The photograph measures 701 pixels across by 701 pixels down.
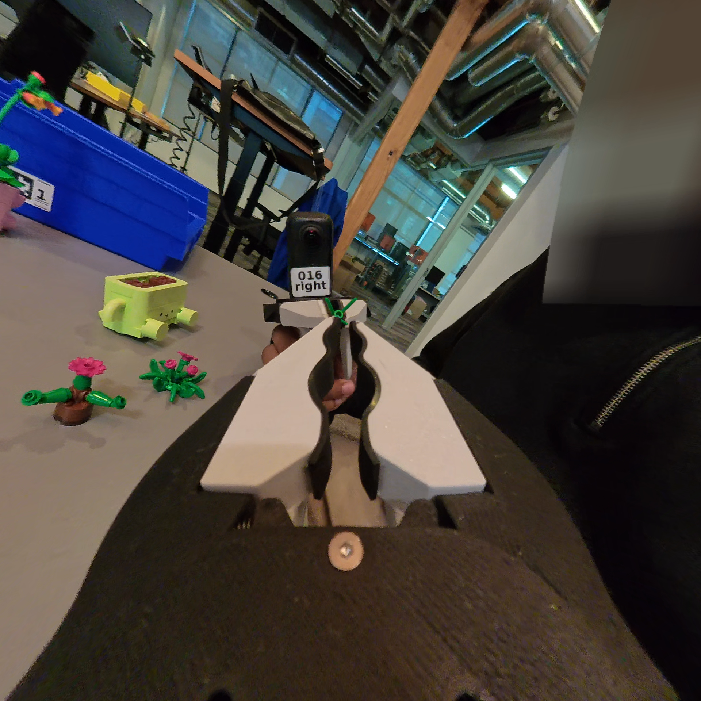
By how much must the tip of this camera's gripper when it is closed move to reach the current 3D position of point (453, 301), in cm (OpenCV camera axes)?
(106.9, -49.3, 290.7)

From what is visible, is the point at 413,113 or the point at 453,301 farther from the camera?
the point at 453,301

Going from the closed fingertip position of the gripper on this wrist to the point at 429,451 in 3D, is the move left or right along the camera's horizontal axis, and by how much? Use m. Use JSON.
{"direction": "right", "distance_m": 0.019}

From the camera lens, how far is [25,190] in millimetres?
304

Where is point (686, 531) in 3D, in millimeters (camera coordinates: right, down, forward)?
(182, 98, 159)

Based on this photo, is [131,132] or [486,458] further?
[131,132]

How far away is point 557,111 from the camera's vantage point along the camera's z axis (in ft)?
8.592

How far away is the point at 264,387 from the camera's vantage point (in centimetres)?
9.1

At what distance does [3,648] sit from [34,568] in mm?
24

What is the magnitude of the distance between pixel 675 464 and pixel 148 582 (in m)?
0.262

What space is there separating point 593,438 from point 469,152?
475.5 centimetres

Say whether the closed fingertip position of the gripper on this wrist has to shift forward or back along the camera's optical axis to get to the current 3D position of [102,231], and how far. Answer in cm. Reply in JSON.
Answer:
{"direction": "forward", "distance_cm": 18.8}

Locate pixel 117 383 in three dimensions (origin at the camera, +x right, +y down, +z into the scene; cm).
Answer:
(-16.2, 2.3, 20.4)

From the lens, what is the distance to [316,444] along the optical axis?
0.073 meters

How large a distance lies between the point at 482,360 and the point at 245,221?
2.146 meters

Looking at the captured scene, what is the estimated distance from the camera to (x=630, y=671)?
4.1 centimetres

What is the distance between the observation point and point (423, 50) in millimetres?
3205

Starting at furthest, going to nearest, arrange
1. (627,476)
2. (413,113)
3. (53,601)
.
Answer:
(413,113)
(627,476)
(53,601)

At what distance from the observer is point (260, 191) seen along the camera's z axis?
2421 mm

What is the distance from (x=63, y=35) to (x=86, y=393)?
7.717ft

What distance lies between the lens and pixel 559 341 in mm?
262

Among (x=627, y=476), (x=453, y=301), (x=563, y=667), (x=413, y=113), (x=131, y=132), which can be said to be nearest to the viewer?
(x=563, y=667)

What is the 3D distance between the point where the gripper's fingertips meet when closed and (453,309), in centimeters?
315.8

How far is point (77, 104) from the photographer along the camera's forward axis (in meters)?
3.592

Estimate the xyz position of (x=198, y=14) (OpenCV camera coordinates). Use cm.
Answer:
(-254.6, -561.3, 491.2)

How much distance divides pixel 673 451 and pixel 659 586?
0.075m

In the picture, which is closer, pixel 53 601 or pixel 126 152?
pixel 53 601
